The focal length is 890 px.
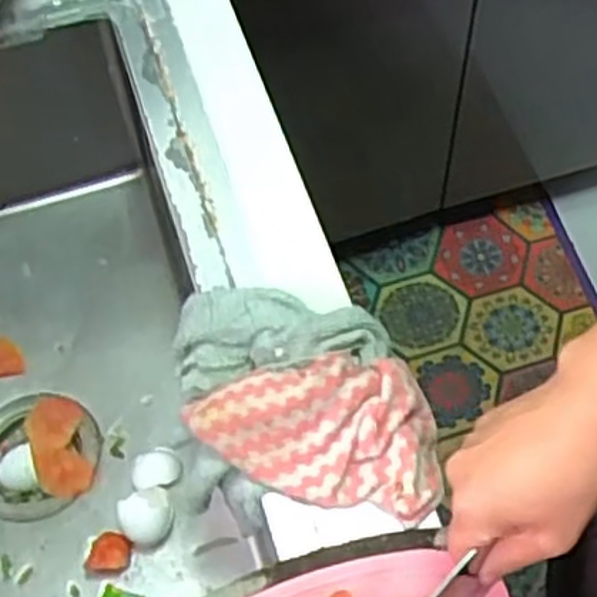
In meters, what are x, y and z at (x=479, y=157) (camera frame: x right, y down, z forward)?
(0.281, -0.218, 1.332)

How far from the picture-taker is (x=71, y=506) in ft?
2.591

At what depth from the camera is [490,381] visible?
1.360 metres

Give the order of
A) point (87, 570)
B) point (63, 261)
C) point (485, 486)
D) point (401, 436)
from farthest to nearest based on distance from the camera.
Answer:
point (63, 261), point (87, 570), point (401, 436), point (485, 486)

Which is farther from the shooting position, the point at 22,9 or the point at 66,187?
the point at 66,187

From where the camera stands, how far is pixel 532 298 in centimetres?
142.1

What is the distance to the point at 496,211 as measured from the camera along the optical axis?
1460 mm

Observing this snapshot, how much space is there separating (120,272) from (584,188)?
932mm

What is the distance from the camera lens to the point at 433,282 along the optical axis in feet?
4.710

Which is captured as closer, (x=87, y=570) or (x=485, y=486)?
(x=485, y=486)

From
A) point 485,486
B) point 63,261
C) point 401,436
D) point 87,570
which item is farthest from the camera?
point 63,261

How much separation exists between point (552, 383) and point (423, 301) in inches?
39.68

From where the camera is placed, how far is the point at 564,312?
1.425 meters

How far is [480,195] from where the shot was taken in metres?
1.385

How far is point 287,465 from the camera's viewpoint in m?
0.564

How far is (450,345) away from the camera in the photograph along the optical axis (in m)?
1.389

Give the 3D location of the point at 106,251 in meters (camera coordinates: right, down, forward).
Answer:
(-0.184, -0.048, 0.895)

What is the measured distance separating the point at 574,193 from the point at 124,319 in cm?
93.1

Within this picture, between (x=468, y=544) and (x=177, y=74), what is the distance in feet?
1.486

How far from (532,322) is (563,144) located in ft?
0.955

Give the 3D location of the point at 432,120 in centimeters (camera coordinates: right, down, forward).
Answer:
(19.4, -25.7, 124.6)

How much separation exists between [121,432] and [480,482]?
454mm
